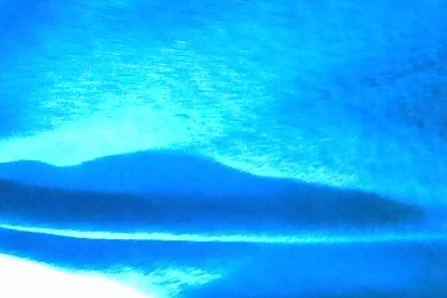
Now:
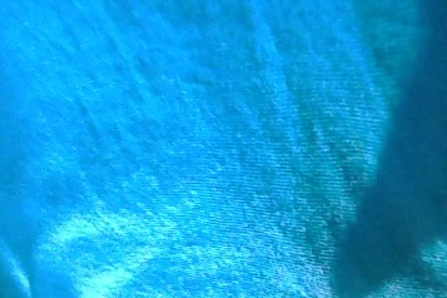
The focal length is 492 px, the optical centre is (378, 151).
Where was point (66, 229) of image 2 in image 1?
out of view
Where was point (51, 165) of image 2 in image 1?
out of view
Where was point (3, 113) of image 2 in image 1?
out of view
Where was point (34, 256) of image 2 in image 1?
out of view
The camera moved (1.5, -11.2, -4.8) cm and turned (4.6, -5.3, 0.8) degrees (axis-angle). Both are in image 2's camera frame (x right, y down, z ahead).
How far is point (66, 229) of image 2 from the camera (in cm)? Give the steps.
Match in image 1: out of view, so can't triangulate
Depth by eye ≈ 15.6 cm
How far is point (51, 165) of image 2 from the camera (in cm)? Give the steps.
Match in image 1: out of view, so can't triangulate
Depth by eye ≈ 14.8 cm
